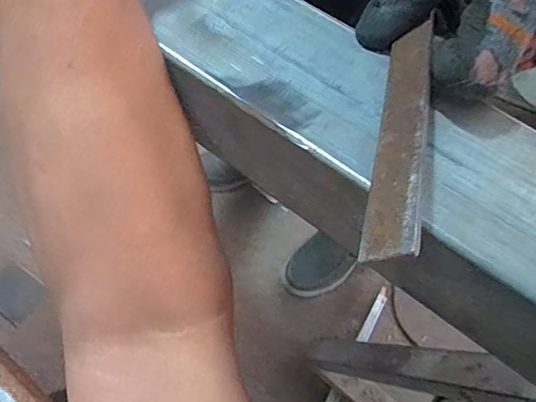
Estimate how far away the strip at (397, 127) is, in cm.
18.7
